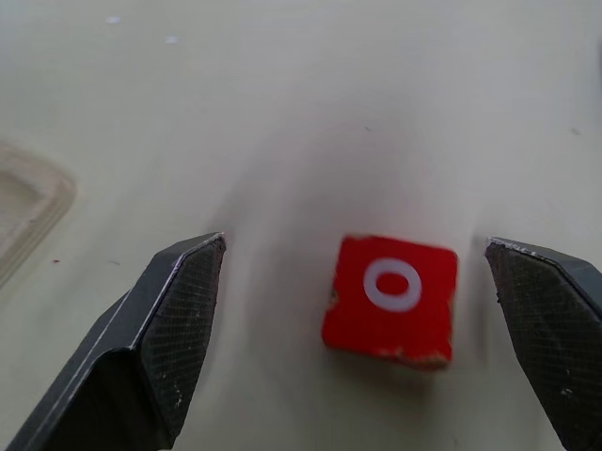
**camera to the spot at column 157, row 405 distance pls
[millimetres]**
62mm

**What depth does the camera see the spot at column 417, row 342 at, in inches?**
3.4in

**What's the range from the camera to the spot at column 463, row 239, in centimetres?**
10.8cm

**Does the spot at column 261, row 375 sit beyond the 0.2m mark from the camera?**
No

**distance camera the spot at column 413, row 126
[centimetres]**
12.9cm

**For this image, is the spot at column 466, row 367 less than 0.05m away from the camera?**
No

